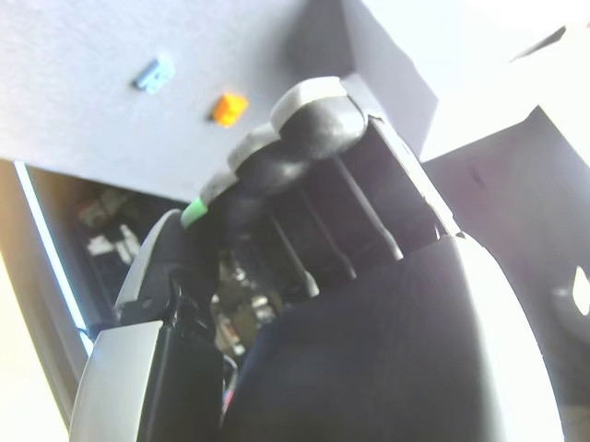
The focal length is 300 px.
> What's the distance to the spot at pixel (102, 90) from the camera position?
27.2 cm
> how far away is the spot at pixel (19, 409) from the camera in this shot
36.5 cm
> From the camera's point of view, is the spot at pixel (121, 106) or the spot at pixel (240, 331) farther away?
The spot at pixel (240, 331)
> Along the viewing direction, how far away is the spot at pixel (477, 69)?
23.4 cm
